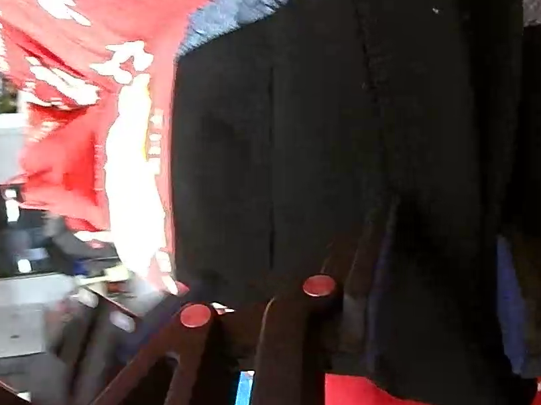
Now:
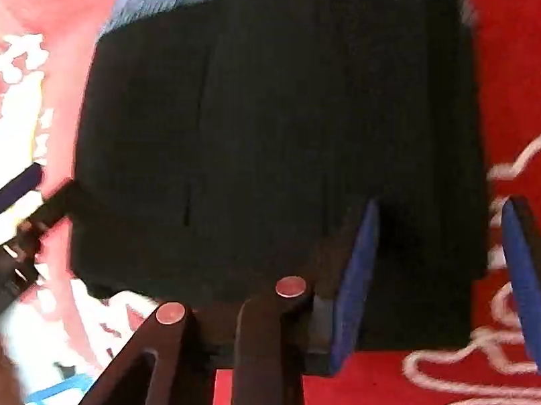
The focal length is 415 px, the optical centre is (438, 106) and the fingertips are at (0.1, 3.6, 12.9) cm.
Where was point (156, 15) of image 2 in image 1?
[223, 37]
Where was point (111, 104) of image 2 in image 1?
[193, 122]
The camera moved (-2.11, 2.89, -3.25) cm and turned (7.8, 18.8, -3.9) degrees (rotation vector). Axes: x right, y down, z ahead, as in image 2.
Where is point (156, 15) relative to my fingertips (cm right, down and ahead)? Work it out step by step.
Match in image 1: (223, 37)
Lens distortion: too large to triangulate
Estimated depth ≈ 19.8 cm
Right of the camera ≈ -16.6 cm
Down from the camera ≈ -5.4 cm
Offset = (right, down, depth) − fingertips = (-16.6, -5.4, 19.8) − (0.1, 3.6, 12.9) = (-16.7, -9.0, 6.9) cm
Between the fingers? no
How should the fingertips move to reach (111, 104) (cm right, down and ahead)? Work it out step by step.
Match in image 1: (193, 122)
Lens distortion: too large to triangulate
Estimated depth ≈ 18.9 cm
Right of the camera ≈ -19.4 cm
Down from the camera ≈ -0.1 cm
Offset = (right, down, depth) − fingertips = (-19.4, -0.1, 18.9) − (0.1, 3.6, 12.9) = (-19.5, -3.7, 6.0) cm
Between the fingers? no
